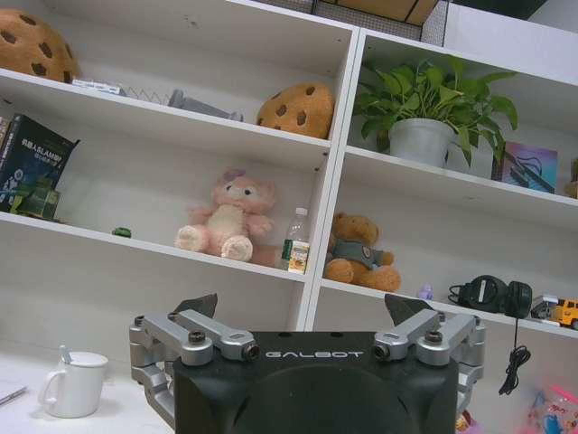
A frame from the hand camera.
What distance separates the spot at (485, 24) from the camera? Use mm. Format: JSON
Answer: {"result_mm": 1289}
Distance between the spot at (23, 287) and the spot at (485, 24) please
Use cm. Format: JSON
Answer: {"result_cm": 177.9}
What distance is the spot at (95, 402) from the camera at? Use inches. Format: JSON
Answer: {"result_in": 26.7}
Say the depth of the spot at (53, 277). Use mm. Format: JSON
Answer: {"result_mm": 1030}
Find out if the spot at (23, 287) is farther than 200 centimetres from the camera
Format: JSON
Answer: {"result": false}
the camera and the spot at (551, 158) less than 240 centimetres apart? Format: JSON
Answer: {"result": true}
